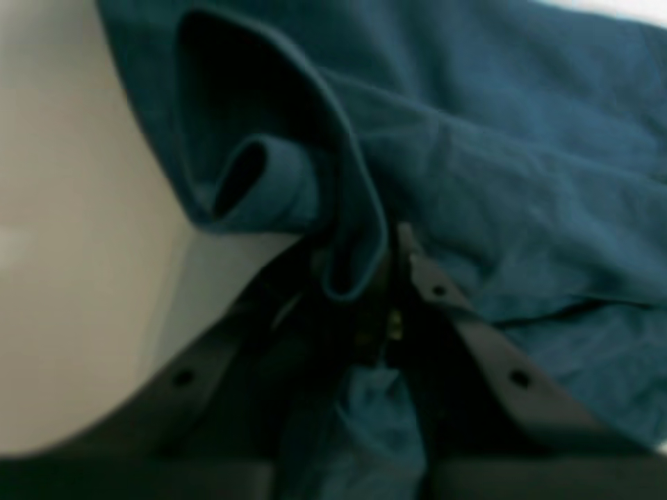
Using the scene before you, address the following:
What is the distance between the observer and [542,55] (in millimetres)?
153

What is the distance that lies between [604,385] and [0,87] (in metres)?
0.239

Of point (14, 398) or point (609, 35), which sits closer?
point (14, 398)

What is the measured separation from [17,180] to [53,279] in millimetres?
30

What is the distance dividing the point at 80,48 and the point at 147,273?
0.234 feet

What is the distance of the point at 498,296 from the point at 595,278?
0.147 feet

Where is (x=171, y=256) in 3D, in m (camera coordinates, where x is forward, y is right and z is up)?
(0.124, -0.052, -0.002)

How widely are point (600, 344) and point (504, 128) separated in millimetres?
98

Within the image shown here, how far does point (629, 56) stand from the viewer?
0.530 feet

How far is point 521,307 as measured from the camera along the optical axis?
147 mm

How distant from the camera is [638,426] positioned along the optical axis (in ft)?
0.498

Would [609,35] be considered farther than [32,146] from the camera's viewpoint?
Yes

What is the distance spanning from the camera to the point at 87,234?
0.391 feet

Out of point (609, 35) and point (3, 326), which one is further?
point (609, 35)

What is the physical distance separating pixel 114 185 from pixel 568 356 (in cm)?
17.6

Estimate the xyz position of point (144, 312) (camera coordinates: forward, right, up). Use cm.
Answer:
(12.2, -5.9, -1.9)

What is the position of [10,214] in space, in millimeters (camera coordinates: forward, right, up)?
(115, -94, 10)

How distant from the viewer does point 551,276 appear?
0.146 meters

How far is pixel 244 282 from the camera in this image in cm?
13.0

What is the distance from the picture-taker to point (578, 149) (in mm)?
154

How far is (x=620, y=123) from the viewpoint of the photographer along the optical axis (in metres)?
0.160
